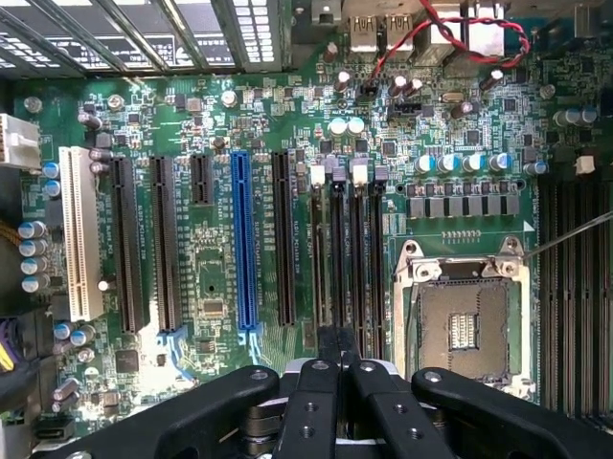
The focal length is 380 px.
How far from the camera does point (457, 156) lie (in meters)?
0.204

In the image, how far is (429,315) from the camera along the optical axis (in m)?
0.206

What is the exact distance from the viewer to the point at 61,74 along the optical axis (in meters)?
0.189

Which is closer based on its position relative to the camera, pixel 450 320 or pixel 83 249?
pixel 83 249

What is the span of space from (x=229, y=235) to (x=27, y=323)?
0.105 meters

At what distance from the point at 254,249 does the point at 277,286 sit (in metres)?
0.023

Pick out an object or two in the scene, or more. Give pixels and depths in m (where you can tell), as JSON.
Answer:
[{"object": "red-black twisted cable", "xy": [460, 28]}, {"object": "CPU socket", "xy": [462, 326], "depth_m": 0.207}]

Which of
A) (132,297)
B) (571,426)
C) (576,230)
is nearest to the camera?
(571,426)

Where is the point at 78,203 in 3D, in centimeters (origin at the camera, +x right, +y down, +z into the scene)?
(-11.2, -1.5, 18.4)

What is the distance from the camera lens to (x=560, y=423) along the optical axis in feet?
0.263

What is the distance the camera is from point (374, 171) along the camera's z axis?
0.189 meters

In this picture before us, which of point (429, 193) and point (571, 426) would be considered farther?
point (429, 193)

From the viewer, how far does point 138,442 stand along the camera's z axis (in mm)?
74

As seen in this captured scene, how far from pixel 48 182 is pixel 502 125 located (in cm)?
24.1

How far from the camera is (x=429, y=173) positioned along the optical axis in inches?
8.02

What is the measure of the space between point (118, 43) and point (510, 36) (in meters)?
0.207

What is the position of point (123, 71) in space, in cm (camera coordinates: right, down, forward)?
(-9.4, -8.4, 19.1)

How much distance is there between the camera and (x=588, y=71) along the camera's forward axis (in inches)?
8.11
